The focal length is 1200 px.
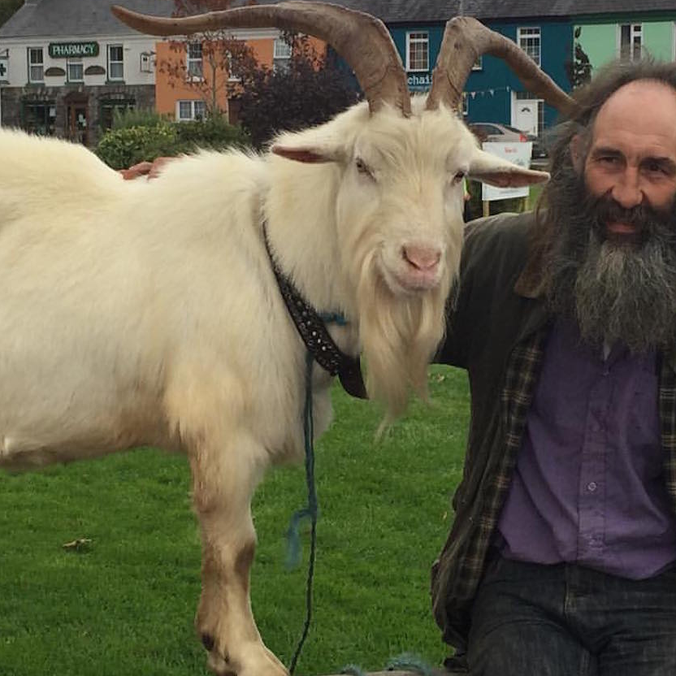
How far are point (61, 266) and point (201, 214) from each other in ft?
1.35

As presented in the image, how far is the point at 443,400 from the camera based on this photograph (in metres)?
8.50

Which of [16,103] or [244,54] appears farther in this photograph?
[16,103]

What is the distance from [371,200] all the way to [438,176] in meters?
0.18

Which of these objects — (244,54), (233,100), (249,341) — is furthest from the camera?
(244,54)

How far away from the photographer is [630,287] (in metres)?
3.08

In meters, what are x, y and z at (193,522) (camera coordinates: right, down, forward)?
(-0.72, 0.92, 5.98)

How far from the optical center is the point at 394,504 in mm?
6280

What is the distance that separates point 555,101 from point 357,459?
148 inches

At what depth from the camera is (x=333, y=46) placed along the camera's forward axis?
3130 millimetres

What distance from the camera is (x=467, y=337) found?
3.52 meters

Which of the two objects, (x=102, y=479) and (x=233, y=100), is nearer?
(x=102, y=479)

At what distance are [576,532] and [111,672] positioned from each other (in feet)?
6.76

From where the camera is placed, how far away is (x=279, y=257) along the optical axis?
127 inches

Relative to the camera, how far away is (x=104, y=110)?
43473 millimetres

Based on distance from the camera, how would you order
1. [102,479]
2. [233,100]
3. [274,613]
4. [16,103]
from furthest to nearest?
1. [16,103]
2. [233,100]
3. [102,479]
4. [274,613]

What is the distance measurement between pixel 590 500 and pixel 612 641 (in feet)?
1.18

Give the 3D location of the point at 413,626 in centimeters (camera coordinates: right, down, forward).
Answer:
(30, 115, 484)

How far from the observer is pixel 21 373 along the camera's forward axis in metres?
3.15

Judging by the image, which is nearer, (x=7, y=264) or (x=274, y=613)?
(x=7, y=264)

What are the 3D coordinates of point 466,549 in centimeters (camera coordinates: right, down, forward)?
(35, 58, 330)

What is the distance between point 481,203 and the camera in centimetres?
1259

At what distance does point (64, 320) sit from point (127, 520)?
298 cm
